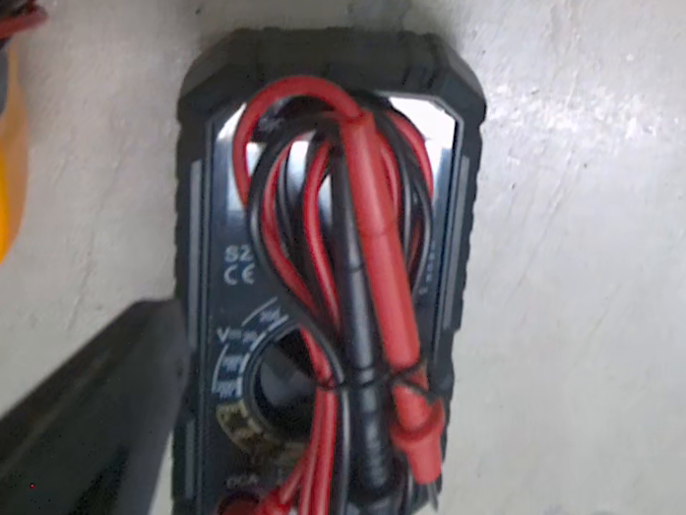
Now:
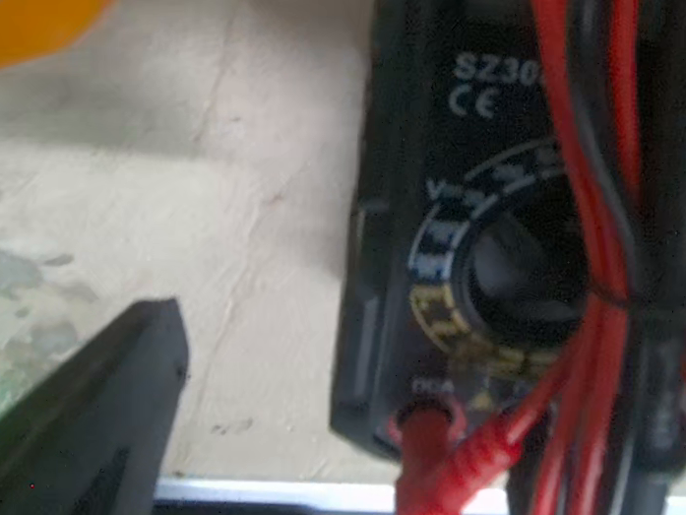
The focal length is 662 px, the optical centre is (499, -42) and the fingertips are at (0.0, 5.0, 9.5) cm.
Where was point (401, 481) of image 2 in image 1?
out of view
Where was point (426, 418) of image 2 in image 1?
[237, 505]
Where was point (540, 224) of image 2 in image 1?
[294, 349]
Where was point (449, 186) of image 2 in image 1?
[232, 331]
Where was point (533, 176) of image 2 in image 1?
[286, 316]
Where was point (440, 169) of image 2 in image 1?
[225, 321]
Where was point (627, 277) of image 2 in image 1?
[332, 369]
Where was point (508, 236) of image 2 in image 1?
[276, 361]
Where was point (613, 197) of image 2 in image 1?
[311, 321]
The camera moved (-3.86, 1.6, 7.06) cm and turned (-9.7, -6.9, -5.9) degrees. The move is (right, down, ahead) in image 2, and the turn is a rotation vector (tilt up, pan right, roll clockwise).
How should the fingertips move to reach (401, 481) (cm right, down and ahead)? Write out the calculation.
Match in image 1: out of view, so can't triangulate
Depth by eye ≈ 10.1 cm
Right of the camera ≈ -1.5 cm
Down from the camera ≈ 7.5 cm
Offset = (right, down, depth) - fingertips = (-1.5, 7.5, 10.1) - (0.0, 5.0, 9.5) = (-1.5, 2.5, 0.6) cm
Between the fingers? no
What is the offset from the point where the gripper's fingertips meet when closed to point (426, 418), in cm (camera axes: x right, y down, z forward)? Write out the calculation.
Match in image 1: (237, 505)
Lens distortion: small
Without the rotation = (237, 505) rotated by (9.7, 6.9, 5.9) degrees = (307, 301)
Parallax in x = 307 - 426 = -119 px
Pixels from centre = 307 - 499 = -192 px
Depth = (focal length × move right - pixels from centre × move ahead) / parallax = (662 × (-3.86) - (-192) × 7.06) / (-119) = (-2555.32 - (-1355.52)) / (-119) = -1199.8 / (-119) = 10.1 cm
Right of the camera ≈ -1.1 cm
Down from the camera ≈ 6.6 cm
Offset = (right, down, depth) - fingertips = (-1.1, 6.6, 10.1) - (0.0, 5.0, 9.5) = (-1.1, 1.6, 0.6) cm
Between the fingers? maybe
